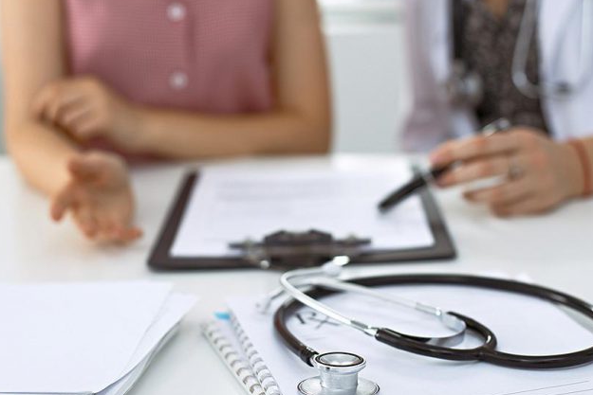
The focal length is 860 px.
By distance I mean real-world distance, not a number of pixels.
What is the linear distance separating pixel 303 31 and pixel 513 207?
1.84ft

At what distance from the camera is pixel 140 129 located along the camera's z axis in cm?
122

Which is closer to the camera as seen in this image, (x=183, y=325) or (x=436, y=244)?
(x=183, y=325)

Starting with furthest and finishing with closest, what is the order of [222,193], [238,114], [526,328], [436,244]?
[238,114], [222,193], [436,244], [526,328]

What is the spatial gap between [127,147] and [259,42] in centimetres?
30

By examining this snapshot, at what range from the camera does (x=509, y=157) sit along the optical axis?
101 centimetres

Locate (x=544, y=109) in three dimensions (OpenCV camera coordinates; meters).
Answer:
(0.41, -0.15, 1.44)

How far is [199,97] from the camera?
1.39 m

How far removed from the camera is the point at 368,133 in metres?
2.57

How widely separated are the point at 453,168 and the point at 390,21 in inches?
65.5

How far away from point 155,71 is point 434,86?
0.55 m

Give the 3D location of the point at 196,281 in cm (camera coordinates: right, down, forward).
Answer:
(-9, 8, 77)

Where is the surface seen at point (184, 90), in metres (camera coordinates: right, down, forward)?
(-0.18, -0.17, 1.36)

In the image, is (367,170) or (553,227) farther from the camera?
(367,170)

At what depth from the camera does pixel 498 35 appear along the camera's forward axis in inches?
59.1

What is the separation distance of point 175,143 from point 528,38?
2.03ft

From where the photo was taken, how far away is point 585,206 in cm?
100

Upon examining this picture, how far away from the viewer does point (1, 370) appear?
1.76 ft

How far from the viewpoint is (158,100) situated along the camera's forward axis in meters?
1.36

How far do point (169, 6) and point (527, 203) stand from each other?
64 centimetres

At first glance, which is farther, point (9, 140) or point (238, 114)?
point (238, 114)

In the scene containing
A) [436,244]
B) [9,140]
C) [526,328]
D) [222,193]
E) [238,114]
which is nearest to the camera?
[526,328]

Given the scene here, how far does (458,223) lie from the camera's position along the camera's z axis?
94 cm
